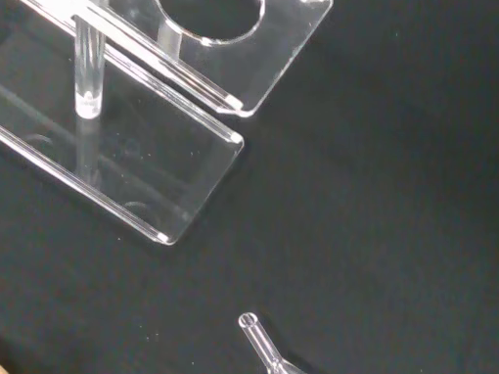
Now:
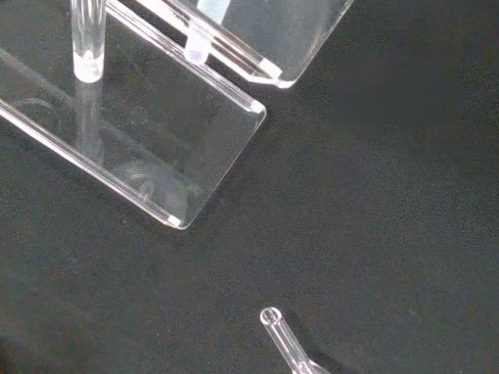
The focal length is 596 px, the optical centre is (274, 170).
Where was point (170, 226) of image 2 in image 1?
[159, 242]
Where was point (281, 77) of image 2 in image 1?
[242, 109]
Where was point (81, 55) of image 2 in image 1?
[82, 95]
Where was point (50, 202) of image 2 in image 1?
[53, 222]
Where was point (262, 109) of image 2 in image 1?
[240, 139]
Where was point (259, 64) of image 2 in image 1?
[225, 99]
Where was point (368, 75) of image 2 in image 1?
[334, 110]
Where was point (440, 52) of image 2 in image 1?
[399, 89]
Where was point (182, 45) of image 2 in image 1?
[169, 85]
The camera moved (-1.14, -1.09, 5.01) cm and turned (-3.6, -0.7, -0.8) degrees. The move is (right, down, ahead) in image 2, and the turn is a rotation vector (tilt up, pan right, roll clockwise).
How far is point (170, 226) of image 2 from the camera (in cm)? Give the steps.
Same point in image 1: (159, 242)
Lens distortion: small
Corrected for the turn = (159, 242) rotated by (3.6, 0.7, 0.8) degrees = (166, 203)
Disparity in y = 203 - 226 = -23 px
Pixels from centre = 203 - 170 = 33 px
Depth = (focal length × move down - pixels from centre × move ahead) / disparity = (596 × (-1.09) - 33 × 5.01) / (-23) = (-649.64 - 165.33) / (-23) = -814.97 / (-23) = 35.4 cm
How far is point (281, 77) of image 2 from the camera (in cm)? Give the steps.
Same point in image 1: (242, 109)
Lens distortion: small
Corrected for the turn = (242, 109) rotated by (3.6, 0.7, 0.8) degrees = (250, 71)
Disparity in x = 250 - 281 = -31 px
Pixels from centre = 250 - 274 = -24 px
Depth = (focal length × move right - pixels from centre × move ahead) / disparity = (596 × (-1.14) - (-24) × 5.01) / (-31) = (-679.44 - (-120.24)) / (-31) = -559.2 / (-31) = 18.0 cm
